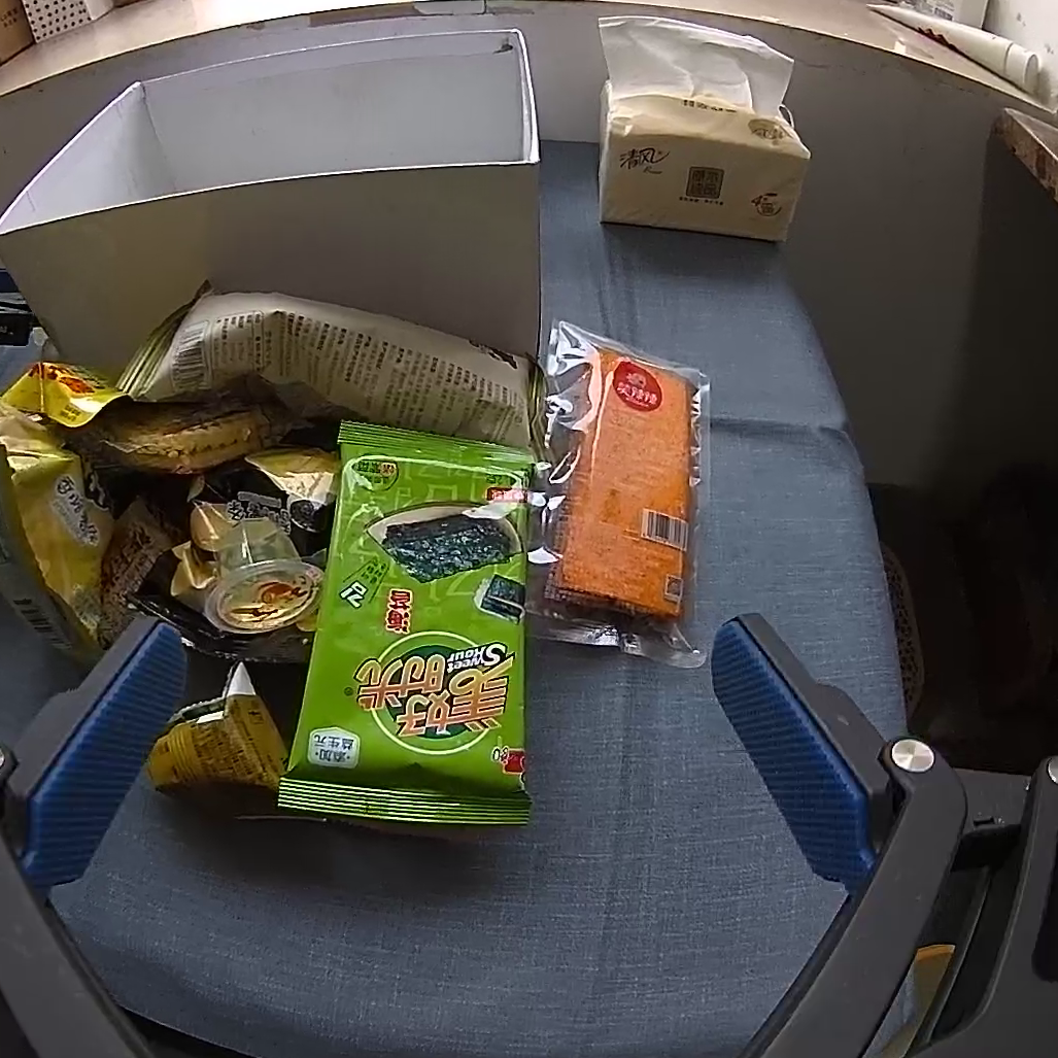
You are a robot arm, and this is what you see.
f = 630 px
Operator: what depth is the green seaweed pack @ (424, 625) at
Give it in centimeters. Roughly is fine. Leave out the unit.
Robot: 21
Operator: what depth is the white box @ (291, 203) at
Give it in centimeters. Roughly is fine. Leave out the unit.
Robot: 25
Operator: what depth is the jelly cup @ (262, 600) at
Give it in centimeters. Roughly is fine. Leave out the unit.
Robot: 22
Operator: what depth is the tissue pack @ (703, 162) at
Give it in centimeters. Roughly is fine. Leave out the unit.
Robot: 35
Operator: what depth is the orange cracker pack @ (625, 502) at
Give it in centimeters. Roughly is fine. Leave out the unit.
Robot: 25
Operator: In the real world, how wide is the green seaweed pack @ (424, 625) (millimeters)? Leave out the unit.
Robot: 70
